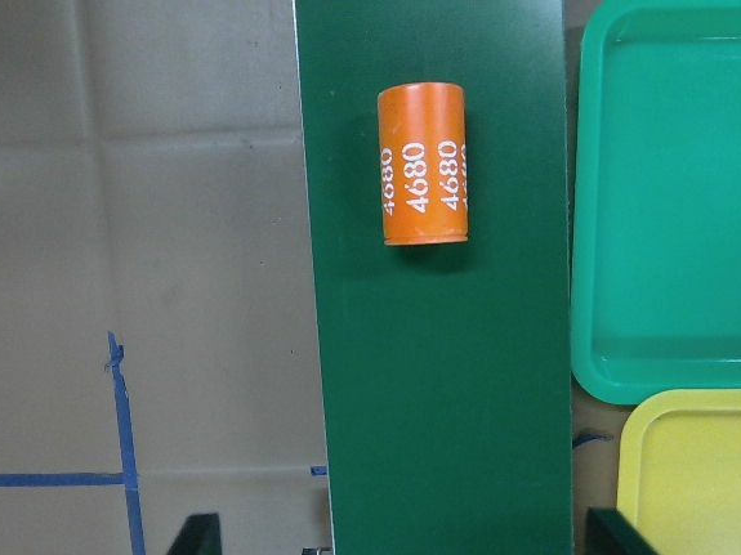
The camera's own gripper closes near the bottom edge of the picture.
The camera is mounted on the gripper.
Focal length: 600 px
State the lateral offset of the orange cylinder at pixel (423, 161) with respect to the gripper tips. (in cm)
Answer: Best guess: 2.2 centimeters right.
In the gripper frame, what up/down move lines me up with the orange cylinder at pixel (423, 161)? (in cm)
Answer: It's 12.0 centimeters up in the gripper's frame.
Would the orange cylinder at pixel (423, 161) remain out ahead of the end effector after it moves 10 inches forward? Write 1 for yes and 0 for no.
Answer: 0
